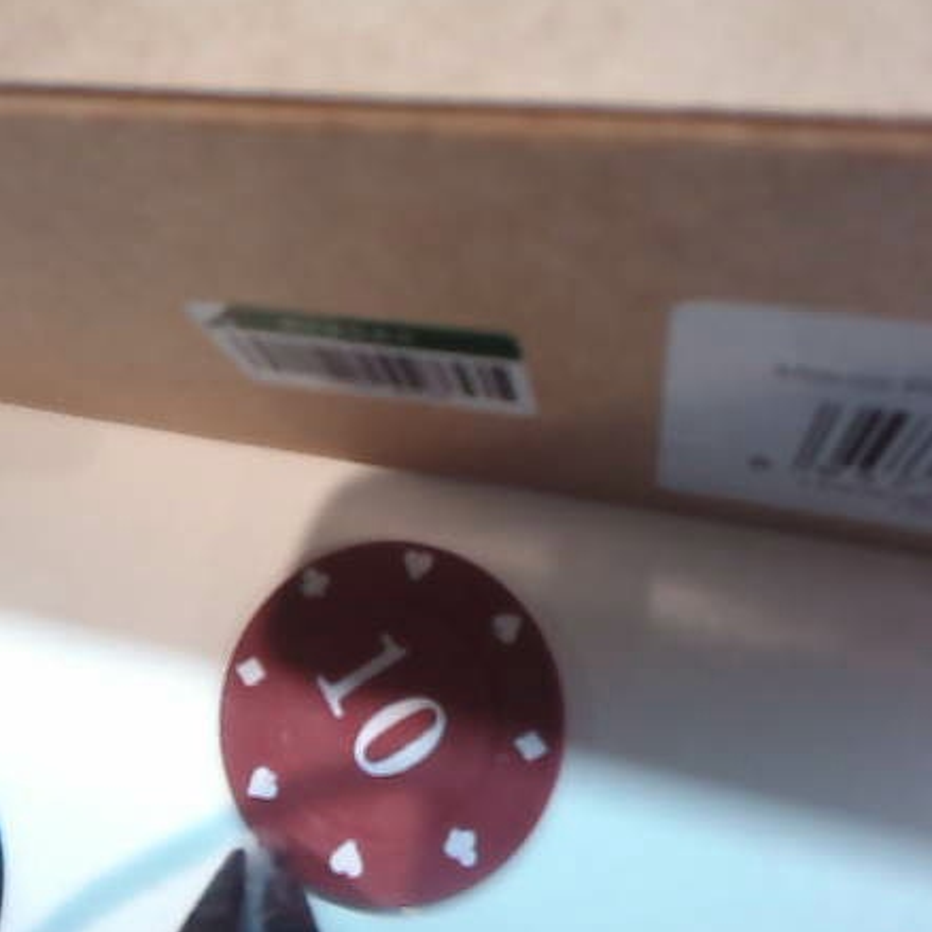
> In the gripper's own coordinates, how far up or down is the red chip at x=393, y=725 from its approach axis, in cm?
0.4 centimetres up
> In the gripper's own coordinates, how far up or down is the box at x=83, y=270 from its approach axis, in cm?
5.6 centimetres up
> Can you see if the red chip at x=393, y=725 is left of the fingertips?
Nope
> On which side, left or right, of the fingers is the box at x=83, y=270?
Left
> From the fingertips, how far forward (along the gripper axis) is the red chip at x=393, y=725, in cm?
1.4 centimetres
